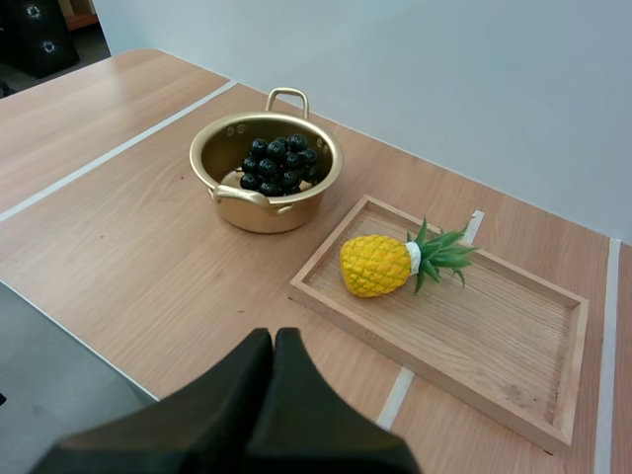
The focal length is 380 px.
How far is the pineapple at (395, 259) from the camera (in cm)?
36.6
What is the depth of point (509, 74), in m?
0.436
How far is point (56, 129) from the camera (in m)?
0.529
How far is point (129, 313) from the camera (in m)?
0.357
